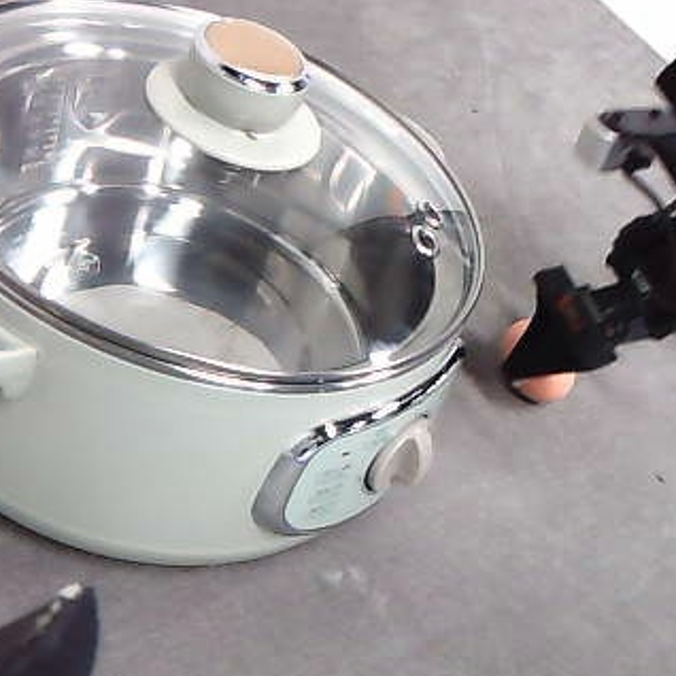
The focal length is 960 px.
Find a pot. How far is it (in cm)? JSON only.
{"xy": [166, 279], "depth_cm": 52.1}
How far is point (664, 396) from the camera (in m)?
0.668
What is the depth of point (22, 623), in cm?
11.6
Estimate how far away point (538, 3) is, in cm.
107.2
